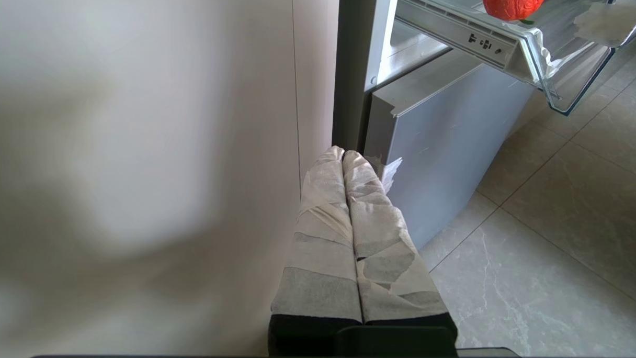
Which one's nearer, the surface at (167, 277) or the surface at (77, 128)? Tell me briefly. The surface at (77, 128), I think.
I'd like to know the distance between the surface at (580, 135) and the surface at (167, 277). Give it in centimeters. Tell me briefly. Roughly 183.5 cm.
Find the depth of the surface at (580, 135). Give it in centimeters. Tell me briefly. Somewhere near 156.8 cm.
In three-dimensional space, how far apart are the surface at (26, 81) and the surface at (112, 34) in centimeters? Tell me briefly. Close to 5.9 cm.
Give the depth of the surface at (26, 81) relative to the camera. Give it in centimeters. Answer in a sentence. I'd say 20.9 cm.
